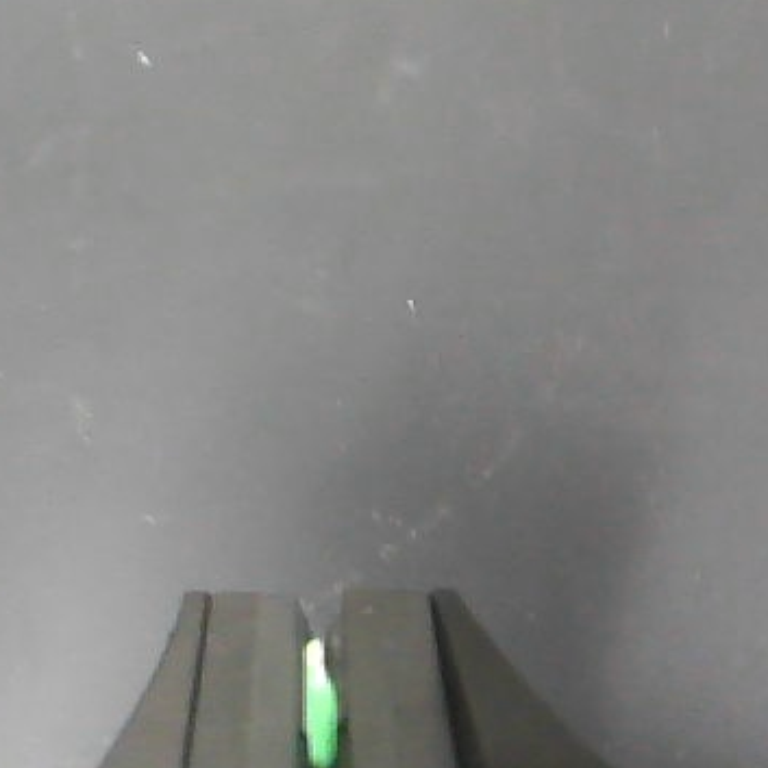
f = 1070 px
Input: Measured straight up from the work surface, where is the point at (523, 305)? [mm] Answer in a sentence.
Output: It's 0 mm up.
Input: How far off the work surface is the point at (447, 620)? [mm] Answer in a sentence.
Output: It's 86 mm up.
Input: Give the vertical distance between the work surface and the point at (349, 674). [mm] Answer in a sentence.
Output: It's 94 mm up.
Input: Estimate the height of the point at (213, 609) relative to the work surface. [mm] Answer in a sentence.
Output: It's 93 mm up.
